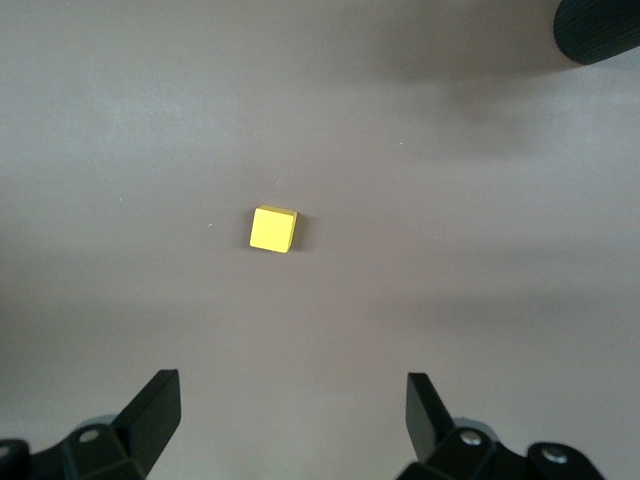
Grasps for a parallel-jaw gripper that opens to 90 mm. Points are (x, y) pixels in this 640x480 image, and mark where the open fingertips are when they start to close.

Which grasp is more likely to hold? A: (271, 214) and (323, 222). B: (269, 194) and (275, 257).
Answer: B

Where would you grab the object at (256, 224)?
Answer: [[250, 222], [301, 232]]

